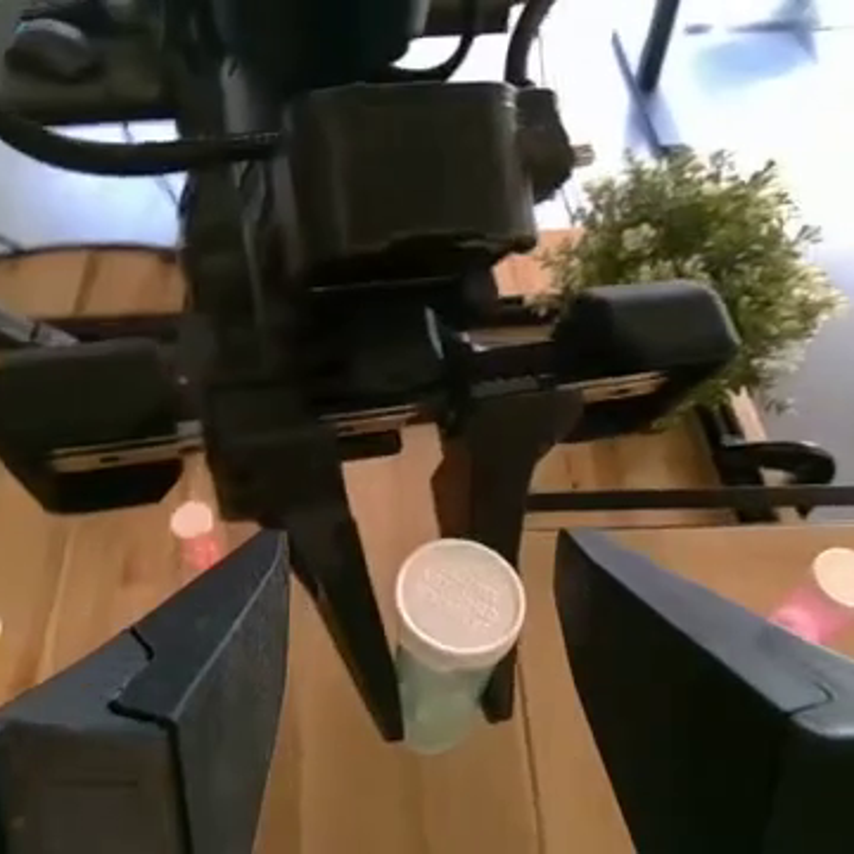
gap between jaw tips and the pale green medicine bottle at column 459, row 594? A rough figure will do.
5 cm
